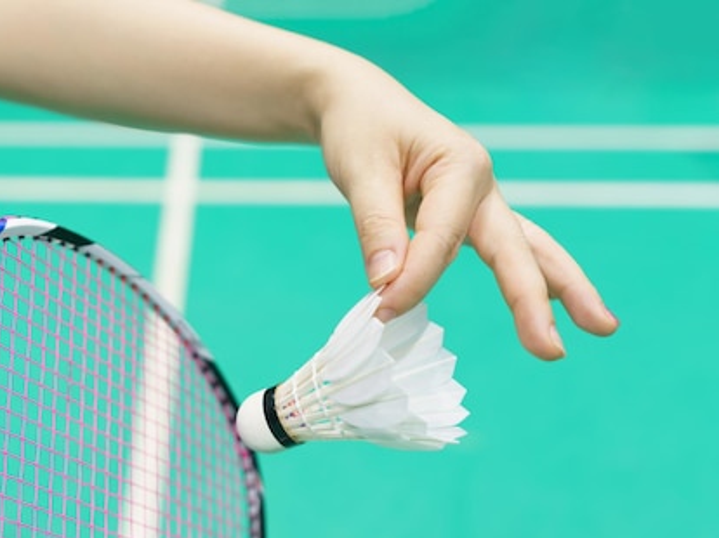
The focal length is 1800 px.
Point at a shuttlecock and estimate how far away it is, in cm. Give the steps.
Position in the image: (363, 389)
Opposite edges: (237, 420), (454, 365)
Apparent size = sqrt((454 - 237)**2 + (420 - 365)**2) = 224 px
Physical size ~ 8.0 cm
Depth = focal length * physical size / apparent size = 1800 * 8.0 / 224 = 64.3 cm
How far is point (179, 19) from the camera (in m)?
0.613
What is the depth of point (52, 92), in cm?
62.9
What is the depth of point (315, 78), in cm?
61.1
